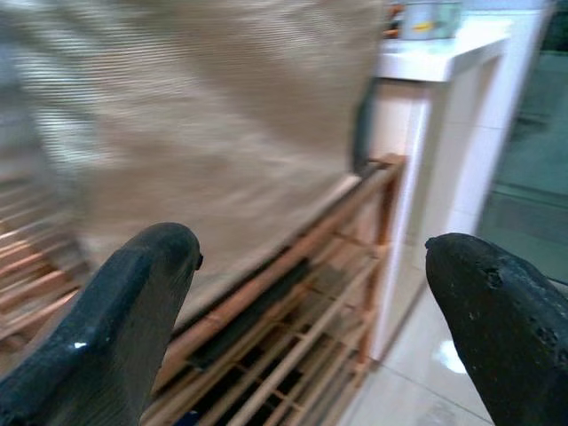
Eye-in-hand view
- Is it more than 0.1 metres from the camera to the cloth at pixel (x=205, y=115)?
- Yes.
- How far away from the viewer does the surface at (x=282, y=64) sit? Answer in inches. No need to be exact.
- ~13 inches.
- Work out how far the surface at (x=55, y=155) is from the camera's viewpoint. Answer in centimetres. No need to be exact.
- ~21 centimetres.
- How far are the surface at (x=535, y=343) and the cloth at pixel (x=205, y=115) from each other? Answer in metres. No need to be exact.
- ~0.25 metres.
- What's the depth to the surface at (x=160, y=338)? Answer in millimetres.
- ~81 millimetres.
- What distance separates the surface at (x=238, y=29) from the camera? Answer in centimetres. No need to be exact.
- ~27 centimetres.
